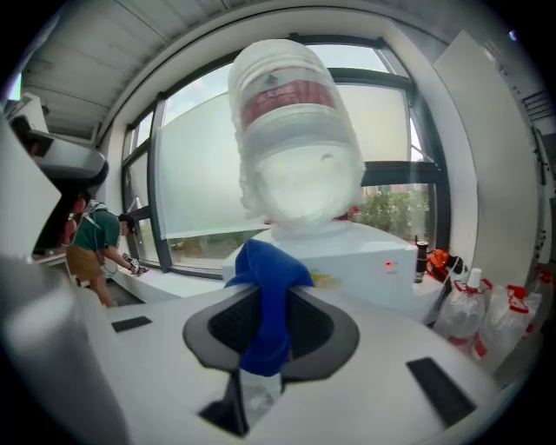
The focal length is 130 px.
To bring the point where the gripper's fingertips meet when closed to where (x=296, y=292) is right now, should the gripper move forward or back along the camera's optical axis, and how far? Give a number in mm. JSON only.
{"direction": "back", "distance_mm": 23}

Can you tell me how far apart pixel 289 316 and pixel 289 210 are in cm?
16.0

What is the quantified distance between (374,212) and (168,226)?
1.96 meters

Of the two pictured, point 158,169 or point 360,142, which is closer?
point 360,142

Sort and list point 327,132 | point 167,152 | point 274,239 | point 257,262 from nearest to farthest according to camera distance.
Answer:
point 257,262, point 327,132, point 274,239, point 167,152

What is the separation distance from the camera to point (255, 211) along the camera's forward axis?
0.26m

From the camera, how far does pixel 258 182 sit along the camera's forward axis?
0.22 meters

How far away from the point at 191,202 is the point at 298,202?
115.8 cm

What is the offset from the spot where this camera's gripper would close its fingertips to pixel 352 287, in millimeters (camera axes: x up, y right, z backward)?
(-34, 104, -38)

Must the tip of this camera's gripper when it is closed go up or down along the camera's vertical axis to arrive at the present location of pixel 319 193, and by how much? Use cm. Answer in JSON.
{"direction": "up", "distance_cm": 9.4}

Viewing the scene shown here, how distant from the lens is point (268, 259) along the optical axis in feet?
0.33

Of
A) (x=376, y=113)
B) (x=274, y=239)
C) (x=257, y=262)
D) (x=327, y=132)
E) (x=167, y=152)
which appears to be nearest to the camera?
(x=257, y=262)

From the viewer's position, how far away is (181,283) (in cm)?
91.5

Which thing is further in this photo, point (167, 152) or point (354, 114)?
point (167, 152)

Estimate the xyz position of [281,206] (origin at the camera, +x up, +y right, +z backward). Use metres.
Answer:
(0.022, 0.008, -0.217)

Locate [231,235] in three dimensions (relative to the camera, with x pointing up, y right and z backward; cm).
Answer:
(-12.8, -38.1, -105.4)

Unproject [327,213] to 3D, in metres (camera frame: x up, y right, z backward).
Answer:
(0.012, 0.092, -0.227)

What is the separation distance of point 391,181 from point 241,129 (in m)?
0.93

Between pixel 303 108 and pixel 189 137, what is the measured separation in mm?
1309

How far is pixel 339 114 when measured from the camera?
18.0 cm

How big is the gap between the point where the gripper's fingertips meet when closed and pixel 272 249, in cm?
2.8

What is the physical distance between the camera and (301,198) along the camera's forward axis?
0.20 meters

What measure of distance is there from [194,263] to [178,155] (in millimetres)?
1096

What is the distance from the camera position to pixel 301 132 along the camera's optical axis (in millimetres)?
172

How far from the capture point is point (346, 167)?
0.621 ft

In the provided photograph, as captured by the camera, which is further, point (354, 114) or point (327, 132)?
point (354, 114)

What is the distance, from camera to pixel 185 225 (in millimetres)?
1085
